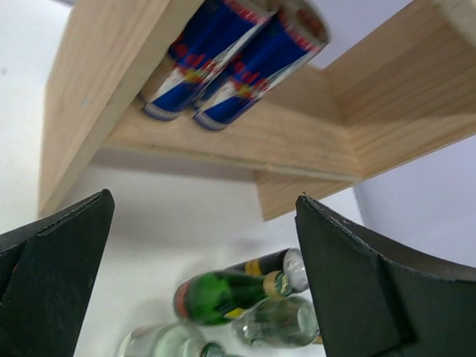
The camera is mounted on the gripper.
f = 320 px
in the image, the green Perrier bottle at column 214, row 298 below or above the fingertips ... below
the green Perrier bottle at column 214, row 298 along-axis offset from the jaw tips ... 3.6 cm
